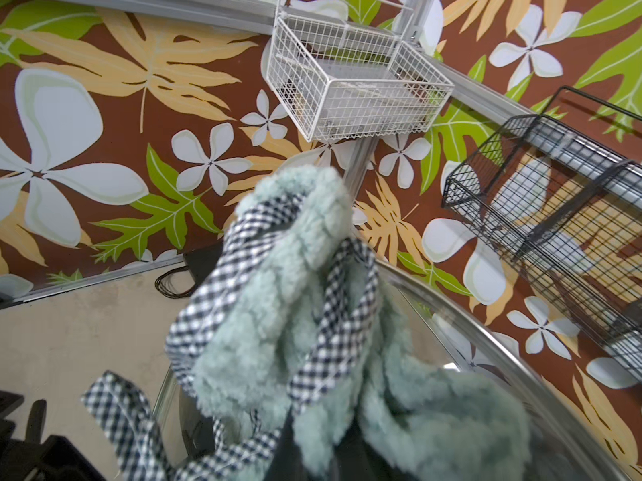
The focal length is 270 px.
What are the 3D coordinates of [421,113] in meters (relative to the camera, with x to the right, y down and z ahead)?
(0.167, -0.197, 0.455)

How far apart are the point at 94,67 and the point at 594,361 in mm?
782

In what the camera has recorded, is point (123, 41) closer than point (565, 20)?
Yes

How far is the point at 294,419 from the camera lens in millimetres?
62

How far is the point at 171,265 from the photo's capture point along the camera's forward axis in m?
0.532

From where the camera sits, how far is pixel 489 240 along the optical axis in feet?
1.625

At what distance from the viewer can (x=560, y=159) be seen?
0.368 meters

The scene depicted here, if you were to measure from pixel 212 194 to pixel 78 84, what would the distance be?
249mm

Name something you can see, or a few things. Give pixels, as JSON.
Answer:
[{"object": "cloth", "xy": [286, 312]}]

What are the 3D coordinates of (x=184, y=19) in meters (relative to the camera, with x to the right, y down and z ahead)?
(-0.174, -0.262, 0.339)

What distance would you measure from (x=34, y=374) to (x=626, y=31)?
85.6cm

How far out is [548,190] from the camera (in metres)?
0.410

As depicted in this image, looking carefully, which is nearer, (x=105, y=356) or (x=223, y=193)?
(x=105, y=356)

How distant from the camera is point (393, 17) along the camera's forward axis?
19.76 inches

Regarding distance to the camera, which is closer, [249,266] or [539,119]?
[249,266]

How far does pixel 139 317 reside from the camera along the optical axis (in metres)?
0.455

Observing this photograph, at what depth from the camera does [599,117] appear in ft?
1.154

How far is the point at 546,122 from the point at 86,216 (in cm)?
70.3
